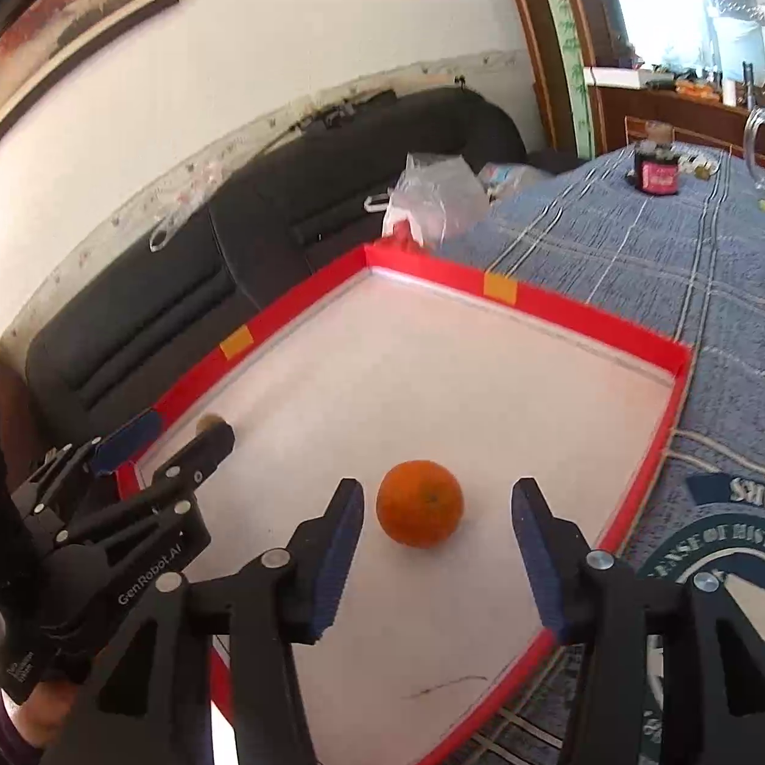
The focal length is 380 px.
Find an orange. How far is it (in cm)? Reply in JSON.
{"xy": [419, 503], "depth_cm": 13.3}
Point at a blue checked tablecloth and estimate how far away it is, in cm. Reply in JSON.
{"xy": [743, 298], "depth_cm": 20.6}
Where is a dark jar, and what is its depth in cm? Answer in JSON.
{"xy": [658, 167], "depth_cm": 31.0}
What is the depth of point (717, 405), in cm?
16.4
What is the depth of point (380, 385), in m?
0.22
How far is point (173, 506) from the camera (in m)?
0.11
